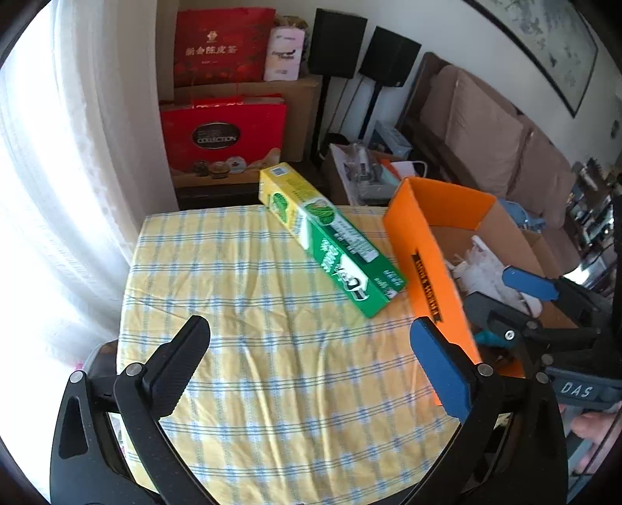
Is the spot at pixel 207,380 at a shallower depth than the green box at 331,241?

yes

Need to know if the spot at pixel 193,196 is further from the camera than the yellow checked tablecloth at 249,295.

yes

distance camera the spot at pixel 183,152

49.4 cm

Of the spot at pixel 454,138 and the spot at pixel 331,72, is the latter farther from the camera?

no

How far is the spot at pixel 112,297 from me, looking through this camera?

35.8 cm

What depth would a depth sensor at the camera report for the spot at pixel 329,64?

56.0 cm

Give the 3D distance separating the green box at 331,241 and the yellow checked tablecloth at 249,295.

11.1 cm

